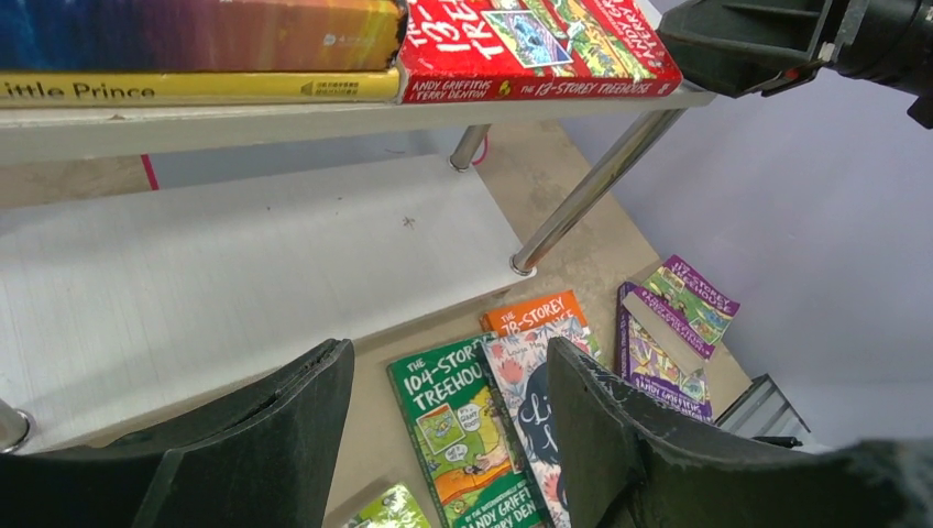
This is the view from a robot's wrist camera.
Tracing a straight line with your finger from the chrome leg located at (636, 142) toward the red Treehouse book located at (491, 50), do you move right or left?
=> Left.
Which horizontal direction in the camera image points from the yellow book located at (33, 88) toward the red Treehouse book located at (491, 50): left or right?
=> Right.
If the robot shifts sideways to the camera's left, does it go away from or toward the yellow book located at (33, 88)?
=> Toward.
